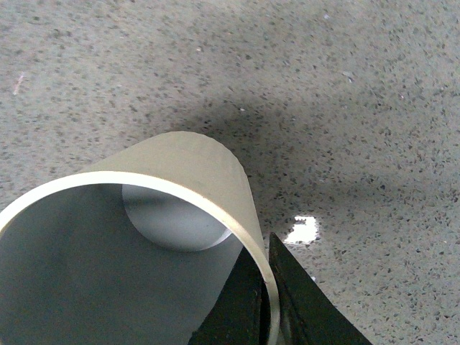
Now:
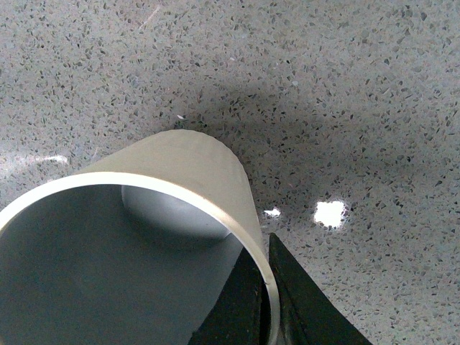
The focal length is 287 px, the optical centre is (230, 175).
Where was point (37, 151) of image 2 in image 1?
out of view
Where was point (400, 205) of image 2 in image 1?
hidden
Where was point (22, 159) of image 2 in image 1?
out of view
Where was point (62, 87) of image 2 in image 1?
out of view
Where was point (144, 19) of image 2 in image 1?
out of view
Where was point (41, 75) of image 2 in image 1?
out of view
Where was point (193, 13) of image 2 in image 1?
out of view
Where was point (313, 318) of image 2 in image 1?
on the gripper
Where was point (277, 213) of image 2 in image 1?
hidden
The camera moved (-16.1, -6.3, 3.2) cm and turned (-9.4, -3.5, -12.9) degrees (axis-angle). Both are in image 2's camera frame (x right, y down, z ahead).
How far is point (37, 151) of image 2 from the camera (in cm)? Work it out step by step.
Same point in image 1: out of view, so can't triangulate
Estimated depth ≈ 18.7 cm
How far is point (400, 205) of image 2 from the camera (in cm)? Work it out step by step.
Same point in image 1: hidden, so can't triangulate
Estimated depth ≈ 15.5 cm
